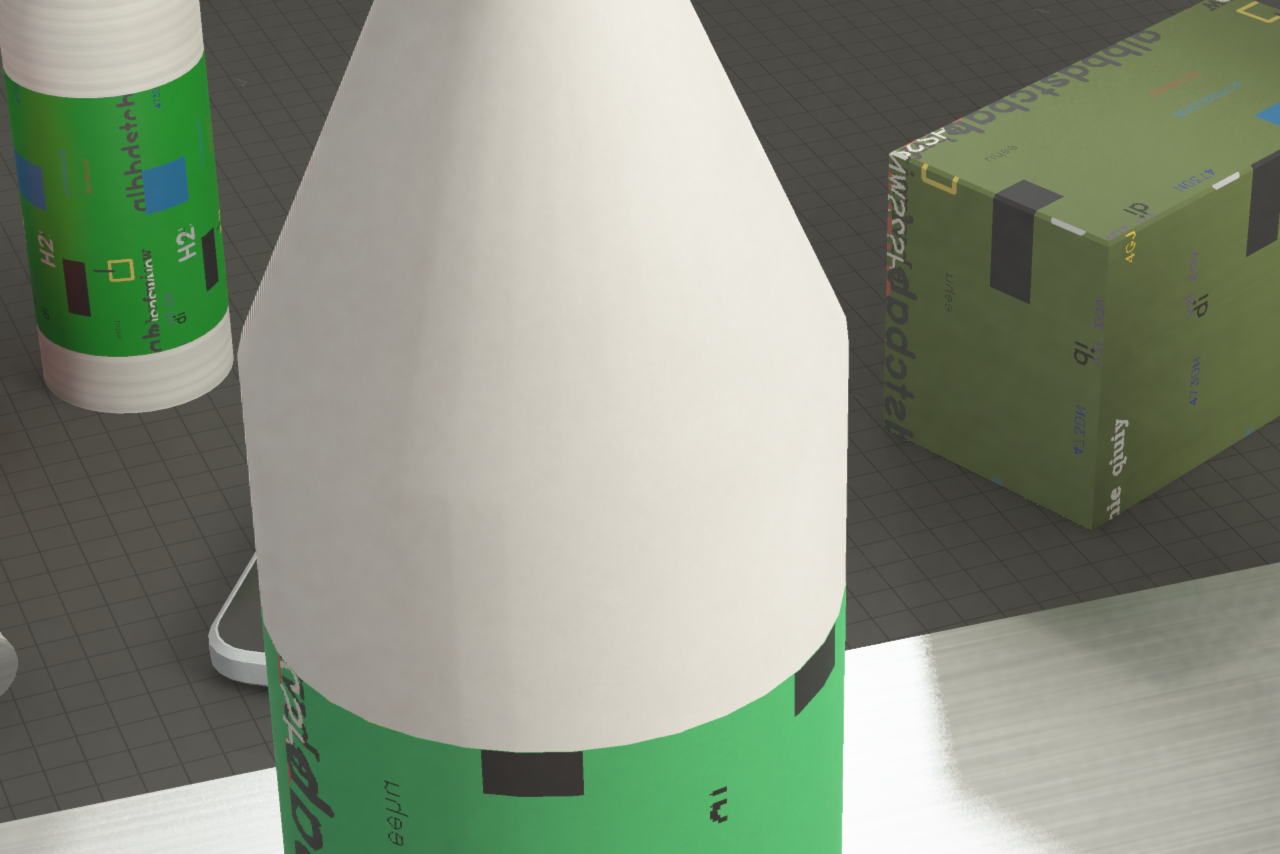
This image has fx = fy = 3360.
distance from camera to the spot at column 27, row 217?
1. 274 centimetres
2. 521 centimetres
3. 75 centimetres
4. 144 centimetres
3. 75 centimetres
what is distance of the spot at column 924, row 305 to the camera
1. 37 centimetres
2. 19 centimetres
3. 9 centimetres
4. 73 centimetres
4. 73 centimetres
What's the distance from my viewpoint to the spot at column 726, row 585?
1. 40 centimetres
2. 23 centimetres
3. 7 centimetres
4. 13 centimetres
1. 40 centimetres
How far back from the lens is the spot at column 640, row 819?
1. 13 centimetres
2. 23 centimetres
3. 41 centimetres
3. 41 centimetres
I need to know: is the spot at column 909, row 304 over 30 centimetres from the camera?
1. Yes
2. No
1. Yes
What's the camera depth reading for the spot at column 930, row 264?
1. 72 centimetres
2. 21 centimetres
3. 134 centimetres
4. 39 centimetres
1. 72 centimetres
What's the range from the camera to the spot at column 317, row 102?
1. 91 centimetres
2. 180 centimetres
1. 91 centimetres
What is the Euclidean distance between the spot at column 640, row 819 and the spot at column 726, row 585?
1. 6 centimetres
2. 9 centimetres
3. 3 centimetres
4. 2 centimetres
3. 3 centimetres
